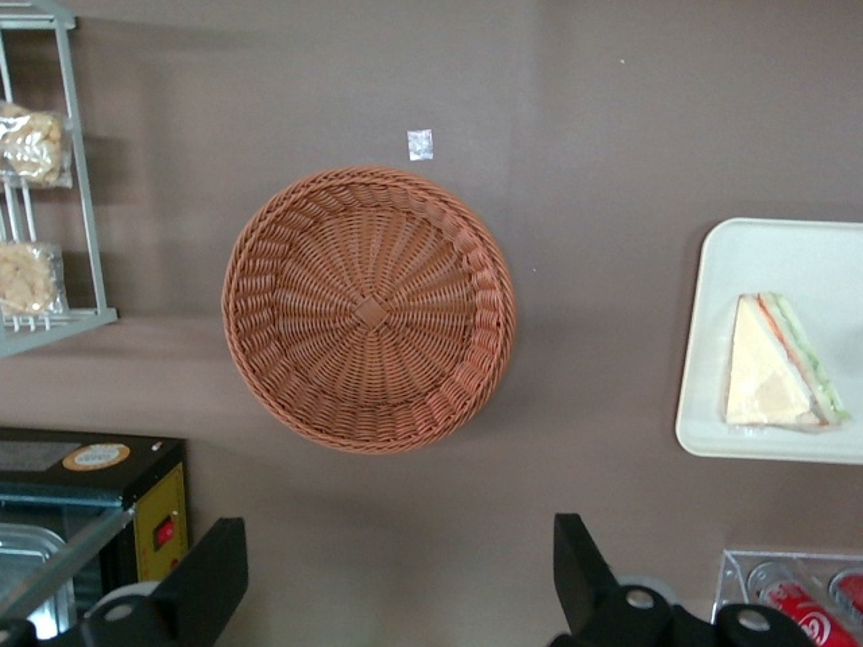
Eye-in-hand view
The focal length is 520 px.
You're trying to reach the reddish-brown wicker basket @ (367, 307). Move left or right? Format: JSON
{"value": "left"}
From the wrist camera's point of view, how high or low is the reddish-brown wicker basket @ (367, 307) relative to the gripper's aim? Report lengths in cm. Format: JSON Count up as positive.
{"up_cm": 1.0}
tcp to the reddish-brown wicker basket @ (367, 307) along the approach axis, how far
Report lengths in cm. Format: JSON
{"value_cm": 40.7}
